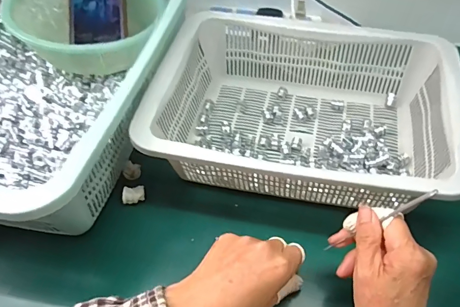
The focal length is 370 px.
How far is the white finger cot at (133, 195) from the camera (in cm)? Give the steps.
Endpoints: (121, 195), (145, 195)
Actual size ≈ 2.6 cm
Size in the image = 145 - 121 = 24 px
Distance = focal length × actual size / size in the image = 370 × 2.6 / 24 = 40.1 cm
